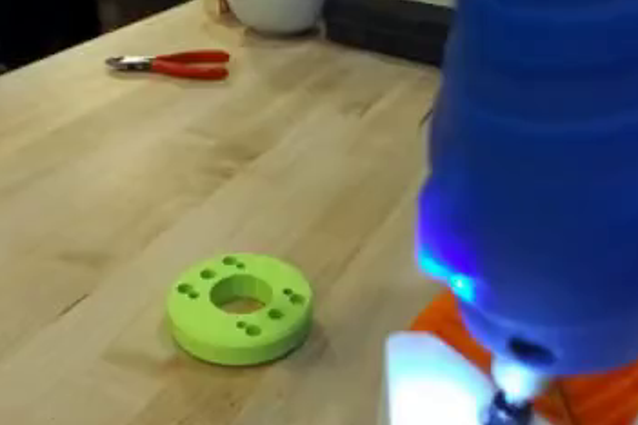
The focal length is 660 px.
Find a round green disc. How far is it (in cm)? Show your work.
Position in the image: (240, 295)
Endpoints: (166, 308), (309, 308)
Apparent size = 309 - 166 = 143 px
Real size ≈ 8.4 cm
Depth = focal length · real size / apparent size = 660 · 8.4 / 143 = 38.8 cm
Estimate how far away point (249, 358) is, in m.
0.374
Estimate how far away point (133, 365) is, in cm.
37.5
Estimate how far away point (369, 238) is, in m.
0.494
